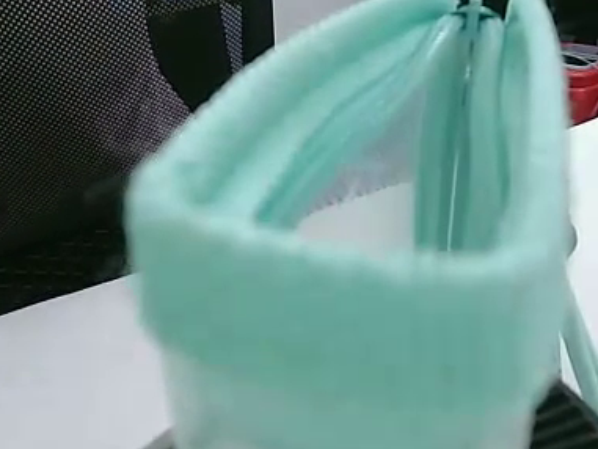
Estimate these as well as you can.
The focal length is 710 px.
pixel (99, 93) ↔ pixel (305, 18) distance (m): 1.84
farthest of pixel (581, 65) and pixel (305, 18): pixel (305, 18)
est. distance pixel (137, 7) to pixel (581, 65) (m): 1.48
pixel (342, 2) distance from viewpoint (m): 2.39
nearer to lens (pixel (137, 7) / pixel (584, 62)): pixel (137, 7)
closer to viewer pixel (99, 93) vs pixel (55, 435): pixel (55, 435)
